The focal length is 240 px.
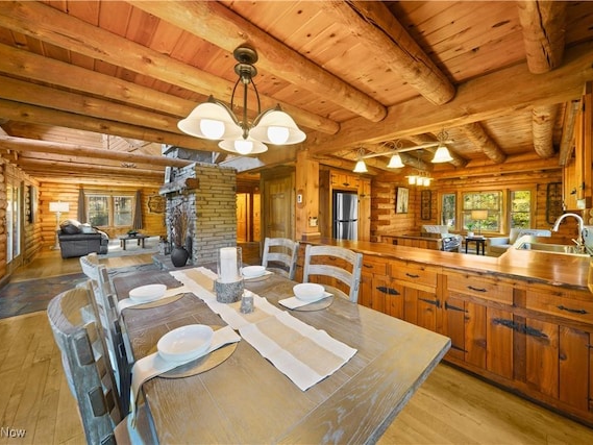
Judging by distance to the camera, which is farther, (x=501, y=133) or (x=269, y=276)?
(x=501, y=133)

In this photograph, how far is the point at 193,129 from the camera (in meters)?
1.49

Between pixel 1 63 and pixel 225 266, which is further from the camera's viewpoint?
pixel 1 63

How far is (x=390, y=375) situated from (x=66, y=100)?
3.50 meters

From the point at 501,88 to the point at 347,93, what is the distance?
3.97 feet

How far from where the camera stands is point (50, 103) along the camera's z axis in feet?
7.91

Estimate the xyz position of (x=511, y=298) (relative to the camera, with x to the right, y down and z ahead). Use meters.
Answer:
(1.53, 0.54, 1.70)

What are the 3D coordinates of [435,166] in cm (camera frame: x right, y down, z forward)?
(360, -146, 624)

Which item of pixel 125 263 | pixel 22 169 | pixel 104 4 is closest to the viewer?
pixel 104 4

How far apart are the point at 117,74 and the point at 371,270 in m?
2.99

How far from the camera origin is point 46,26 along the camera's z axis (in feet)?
4.58

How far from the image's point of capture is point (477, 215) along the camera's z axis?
22.3ft

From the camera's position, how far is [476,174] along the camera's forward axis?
5.68m

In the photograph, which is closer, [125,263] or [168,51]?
[168,51]

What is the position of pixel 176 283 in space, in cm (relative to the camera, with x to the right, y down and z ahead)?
(-87, 45, 178)

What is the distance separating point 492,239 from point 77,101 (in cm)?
763

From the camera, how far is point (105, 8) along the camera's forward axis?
4.60 ft

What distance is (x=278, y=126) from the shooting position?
1409mm

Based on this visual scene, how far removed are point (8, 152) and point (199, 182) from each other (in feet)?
12.5

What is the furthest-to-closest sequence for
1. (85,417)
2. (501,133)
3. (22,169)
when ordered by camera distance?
(22,169), (501,133), (85,417)

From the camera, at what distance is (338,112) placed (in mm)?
2872

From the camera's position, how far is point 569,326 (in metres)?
1.49

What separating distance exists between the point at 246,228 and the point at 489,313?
27.3 feet
